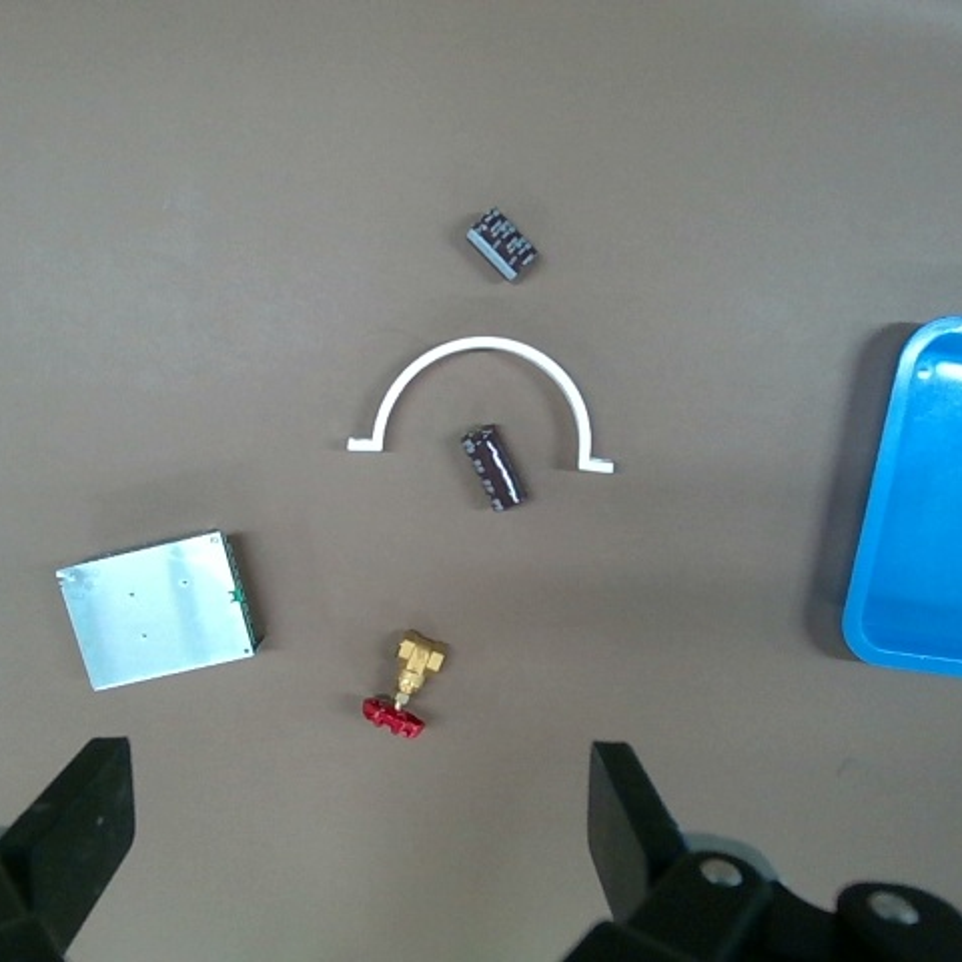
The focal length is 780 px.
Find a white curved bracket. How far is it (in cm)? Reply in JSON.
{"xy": [600, 465], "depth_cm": 57.6}
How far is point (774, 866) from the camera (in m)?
0.644
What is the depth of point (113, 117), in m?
0.571
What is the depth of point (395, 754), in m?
0.635
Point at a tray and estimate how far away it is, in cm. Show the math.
Location: (948, 570)
Edges: (942, 319), (942, 672)
Size in pixels = 672 − 319 = 353 px
Real size ≈ 26.4 cm
Depth = focal length × real size ÷ size in pixels = 780 × 26.4 ÷ 353 = 58.3 cm
